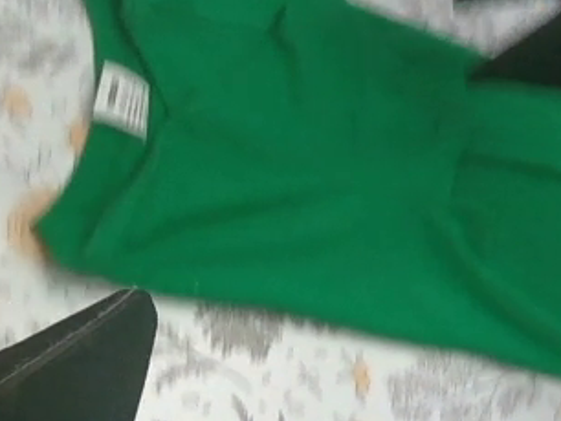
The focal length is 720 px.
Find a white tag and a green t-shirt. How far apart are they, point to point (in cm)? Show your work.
White tag: at (120, 97), depth ≈ 38.8 cm
Green t-shirt: at (296, 156), depth ≈ 43.9 cm
Difference across the image ≈ 9.5 cm
Depth difference = 43.9 − 38.8 = 5.1 cm
Total distance = √(difference across the image² + depth difference²) = √(9.5² + 5.1²) = 10.8 cm
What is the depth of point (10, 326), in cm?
32.5
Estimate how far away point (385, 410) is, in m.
0.42
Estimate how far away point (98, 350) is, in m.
0.12
